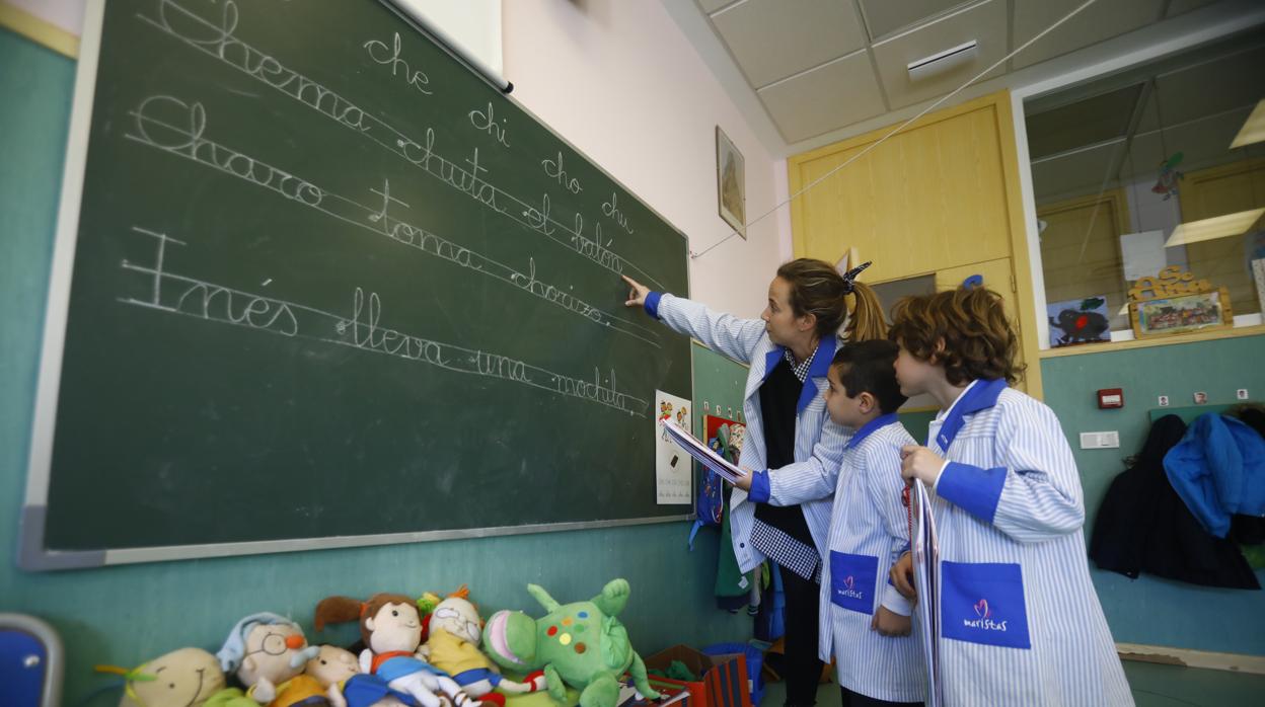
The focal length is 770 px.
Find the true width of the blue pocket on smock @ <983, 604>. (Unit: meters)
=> 0.18 m
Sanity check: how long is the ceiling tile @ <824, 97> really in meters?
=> 0.56 m
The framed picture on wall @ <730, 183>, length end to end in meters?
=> 0.51 m
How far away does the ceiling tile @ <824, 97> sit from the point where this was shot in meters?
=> 3.79 m
